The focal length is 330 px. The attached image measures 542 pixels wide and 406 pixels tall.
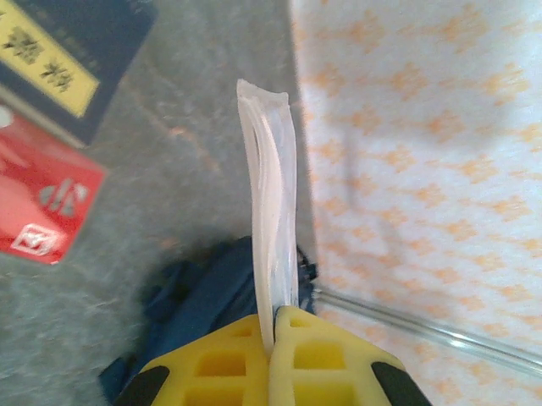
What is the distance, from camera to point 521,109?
45.7 cm

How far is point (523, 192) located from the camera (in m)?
0.530

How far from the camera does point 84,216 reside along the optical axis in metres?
0.249

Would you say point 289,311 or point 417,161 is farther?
point 417,161

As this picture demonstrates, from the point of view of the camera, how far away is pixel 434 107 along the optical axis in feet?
1.666

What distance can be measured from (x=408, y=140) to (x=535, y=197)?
21.5cm

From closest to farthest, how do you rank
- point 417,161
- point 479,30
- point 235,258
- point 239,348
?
point 239,348 → point 235,258 → point 479,30 → point 417,161

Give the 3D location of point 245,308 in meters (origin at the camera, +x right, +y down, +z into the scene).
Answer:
(-0.023, 0.110, 0.348)

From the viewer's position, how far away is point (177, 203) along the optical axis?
344 millimetres

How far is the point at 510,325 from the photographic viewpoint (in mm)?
727

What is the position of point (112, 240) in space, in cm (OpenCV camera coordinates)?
(-13.2, 3.1, 28.2)

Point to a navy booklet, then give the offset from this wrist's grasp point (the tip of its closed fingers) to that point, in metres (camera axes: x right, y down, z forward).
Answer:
(69, 51), offset (-0.127, -0.132, 0.117)

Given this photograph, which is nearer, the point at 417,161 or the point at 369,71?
the point at 369,71

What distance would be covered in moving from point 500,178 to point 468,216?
0.310 feet

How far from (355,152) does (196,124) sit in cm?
36.7

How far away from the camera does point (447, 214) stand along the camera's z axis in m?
0.621

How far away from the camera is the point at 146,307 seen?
324 millimetres

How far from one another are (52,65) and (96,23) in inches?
1.88
